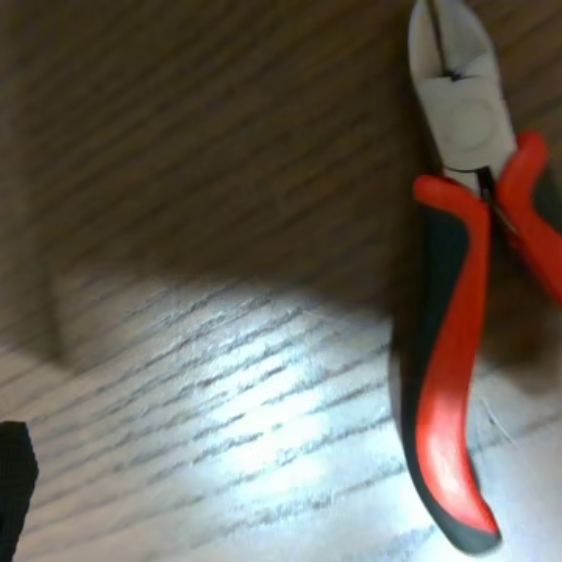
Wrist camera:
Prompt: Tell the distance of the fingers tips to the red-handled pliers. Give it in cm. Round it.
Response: about 6 cm

